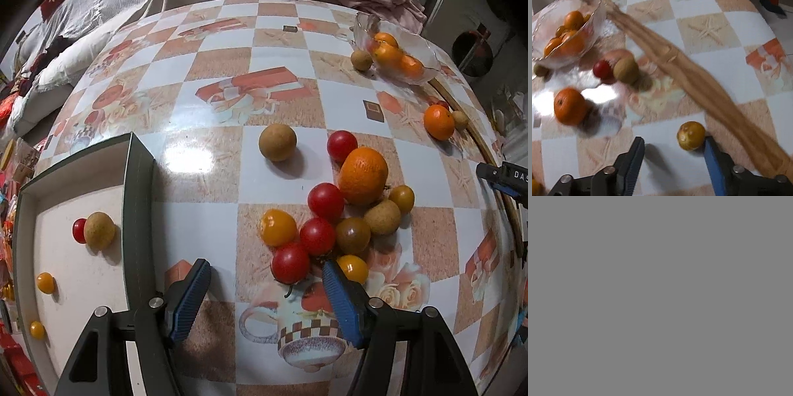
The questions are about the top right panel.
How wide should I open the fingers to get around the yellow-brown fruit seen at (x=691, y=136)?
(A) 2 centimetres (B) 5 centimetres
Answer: (A) 2 centimetres
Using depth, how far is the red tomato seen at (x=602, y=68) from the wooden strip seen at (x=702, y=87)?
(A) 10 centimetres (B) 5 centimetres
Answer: (A) 10 centimetres
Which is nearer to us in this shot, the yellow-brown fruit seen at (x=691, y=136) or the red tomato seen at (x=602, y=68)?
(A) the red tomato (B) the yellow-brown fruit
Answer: (B) the yellow-brown fruit
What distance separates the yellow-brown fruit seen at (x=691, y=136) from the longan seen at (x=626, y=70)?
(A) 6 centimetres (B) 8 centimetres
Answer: (B) 8 centimetres
